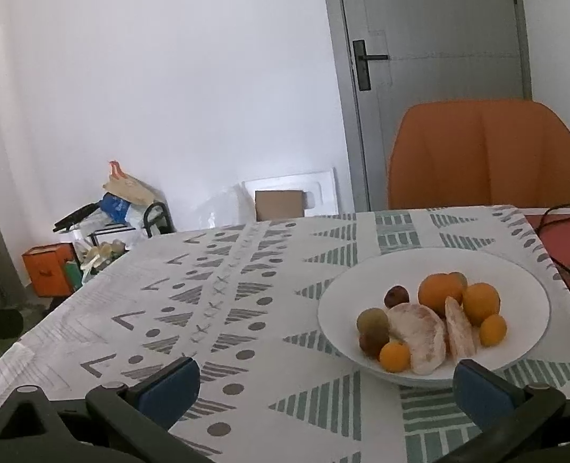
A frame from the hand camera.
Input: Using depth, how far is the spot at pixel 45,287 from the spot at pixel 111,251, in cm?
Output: 86.4 cm.
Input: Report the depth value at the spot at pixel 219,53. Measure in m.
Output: 1.802 m.
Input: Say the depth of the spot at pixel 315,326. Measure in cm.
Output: 39.0 cm.
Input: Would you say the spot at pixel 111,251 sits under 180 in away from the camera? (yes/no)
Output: Yes.
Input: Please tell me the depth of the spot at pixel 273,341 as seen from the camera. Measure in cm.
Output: 38.3 cm.
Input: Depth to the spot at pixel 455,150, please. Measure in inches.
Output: 32.5 in.
